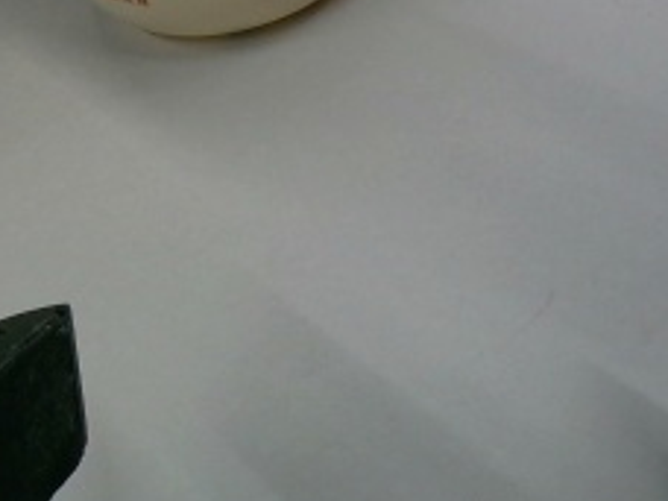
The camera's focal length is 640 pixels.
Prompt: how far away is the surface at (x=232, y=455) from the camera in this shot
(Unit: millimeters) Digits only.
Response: 120

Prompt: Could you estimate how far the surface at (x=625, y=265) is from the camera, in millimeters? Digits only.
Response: 128

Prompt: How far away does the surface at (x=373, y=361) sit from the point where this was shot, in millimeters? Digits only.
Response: 126

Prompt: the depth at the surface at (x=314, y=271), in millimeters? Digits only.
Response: 140

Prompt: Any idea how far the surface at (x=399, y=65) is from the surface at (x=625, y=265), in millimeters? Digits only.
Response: 78

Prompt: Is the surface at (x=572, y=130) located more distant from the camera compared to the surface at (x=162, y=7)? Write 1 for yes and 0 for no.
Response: 0

